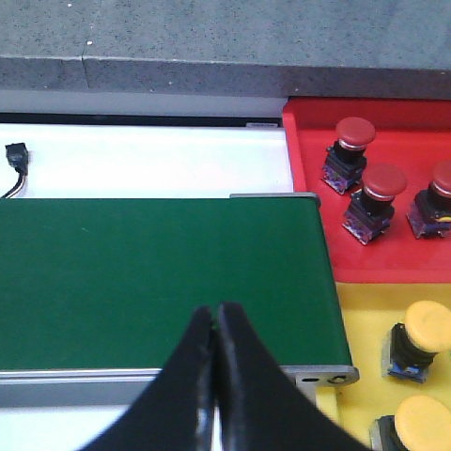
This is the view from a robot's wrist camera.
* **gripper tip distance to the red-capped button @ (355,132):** 15 inches.
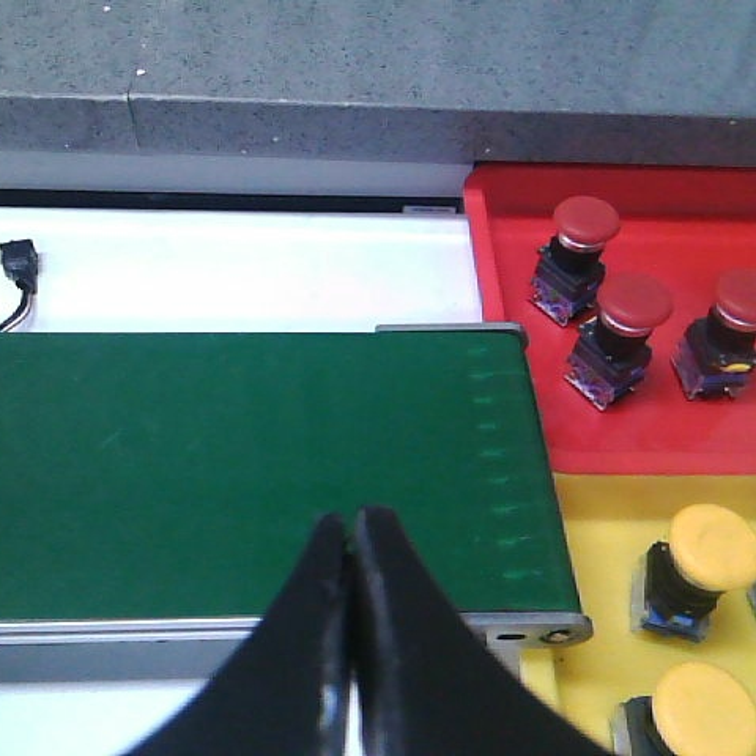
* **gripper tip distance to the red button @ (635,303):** 13 inches.
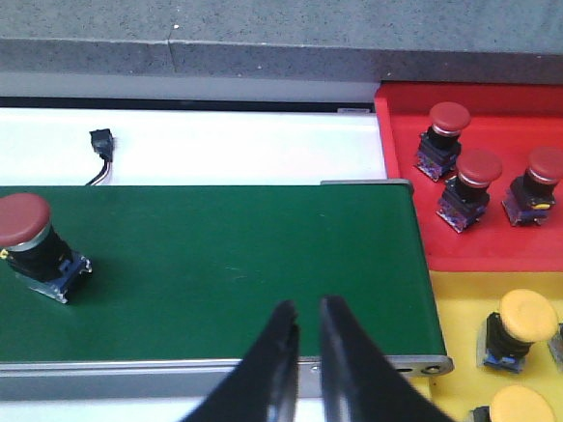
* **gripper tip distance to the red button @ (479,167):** 13 inches.
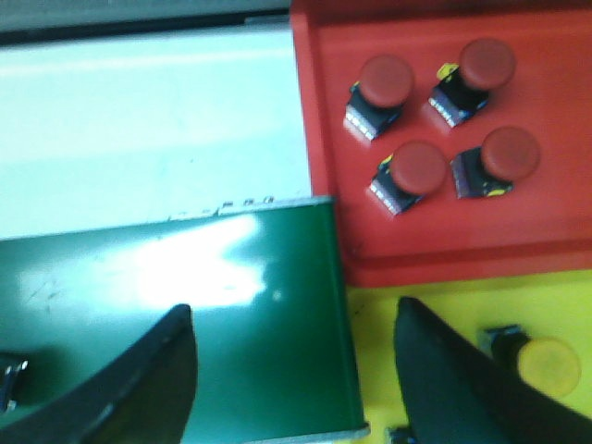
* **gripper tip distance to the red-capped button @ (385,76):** 9 inches.
